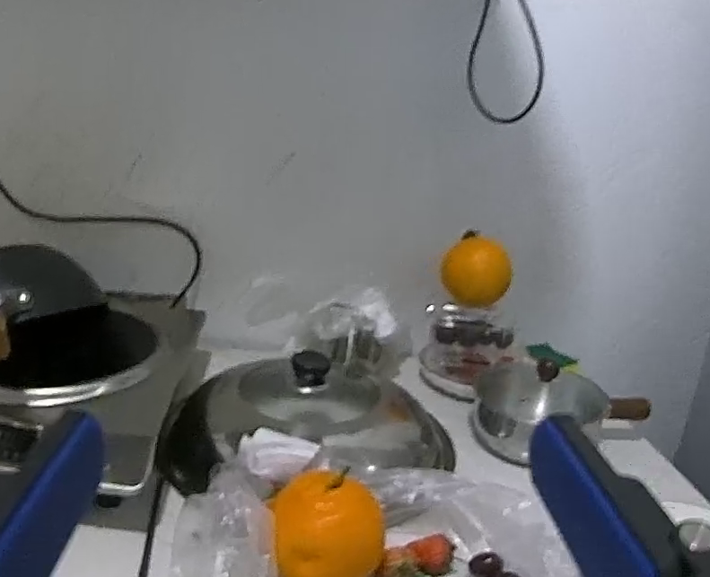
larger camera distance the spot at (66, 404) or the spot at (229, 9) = spot at (229, 9)
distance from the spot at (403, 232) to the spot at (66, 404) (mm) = 538
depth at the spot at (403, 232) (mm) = 824
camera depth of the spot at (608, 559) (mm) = 79
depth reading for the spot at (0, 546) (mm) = 64
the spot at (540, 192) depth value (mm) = 829
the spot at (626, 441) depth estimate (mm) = 630
